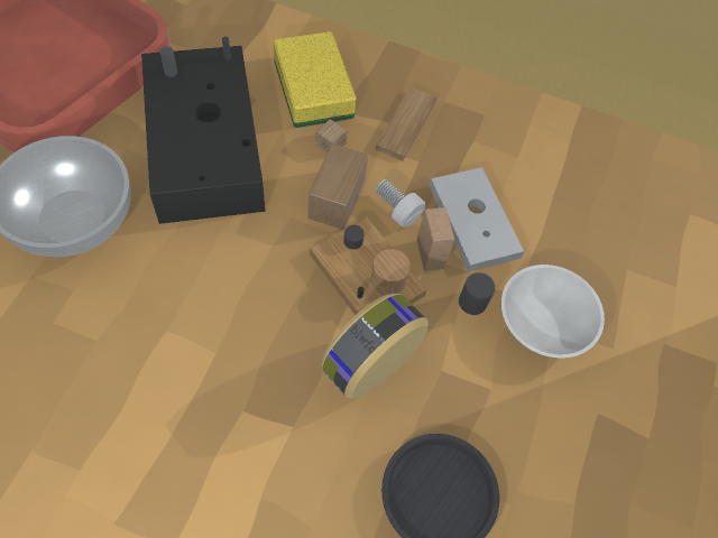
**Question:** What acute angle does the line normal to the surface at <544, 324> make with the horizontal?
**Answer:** 90°

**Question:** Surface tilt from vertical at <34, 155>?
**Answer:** 7°

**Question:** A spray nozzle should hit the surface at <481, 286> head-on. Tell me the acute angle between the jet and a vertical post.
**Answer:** 0°

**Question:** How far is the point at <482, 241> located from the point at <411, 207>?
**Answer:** 7.2 cm

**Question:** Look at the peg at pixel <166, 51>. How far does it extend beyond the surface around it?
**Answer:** 2.6 cm

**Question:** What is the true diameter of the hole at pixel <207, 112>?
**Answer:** 2.4 cm

